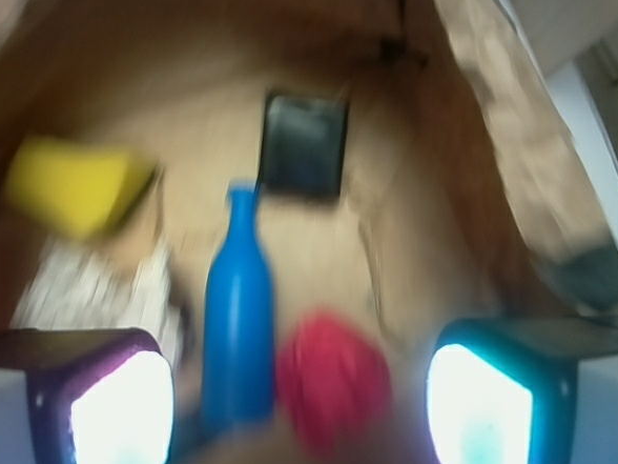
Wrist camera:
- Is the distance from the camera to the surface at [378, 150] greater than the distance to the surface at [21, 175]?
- yes
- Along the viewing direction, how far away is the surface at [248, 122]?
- Around 19.6 cm.
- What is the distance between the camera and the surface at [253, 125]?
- Maybe 19.6 cm.
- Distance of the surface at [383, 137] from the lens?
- About 20.2 cm.
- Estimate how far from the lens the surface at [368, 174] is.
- 19.9 cm, roughly.
